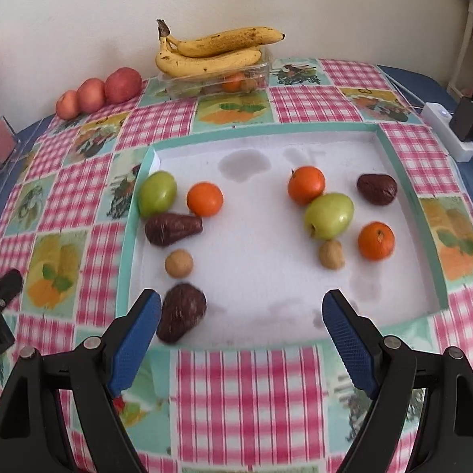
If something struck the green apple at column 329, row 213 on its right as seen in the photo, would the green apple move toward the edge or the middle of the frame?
The middle.
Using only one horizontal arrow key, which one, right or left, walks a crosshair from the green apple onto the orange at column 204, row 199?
Left.
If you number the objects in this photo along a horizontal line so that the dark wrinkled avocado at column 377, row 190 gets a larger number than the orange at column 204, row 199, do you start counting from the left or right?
Left.
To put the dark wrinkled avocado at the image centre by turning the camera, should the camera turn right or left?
Right.
